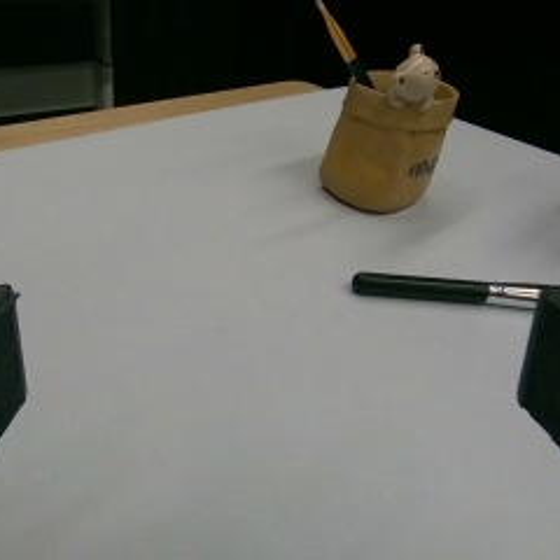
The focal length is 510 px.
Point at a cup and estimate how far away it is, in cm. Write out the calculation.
Location: (386, 141)
Edge pixels: (337, 123), (436, 158)
Span in pixels = sqrt((436 - 337)**2 + (158 - 123)**2) = 105 px
Actual span ~ 7.1 cm
Depth = focal length * actual span / span in pixels = 510 * 7.1 / 105 = 34.5 cm
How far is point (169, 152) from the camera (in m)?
0.406
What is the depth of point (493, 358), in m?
0.248
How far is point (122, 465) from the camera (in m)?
0.179
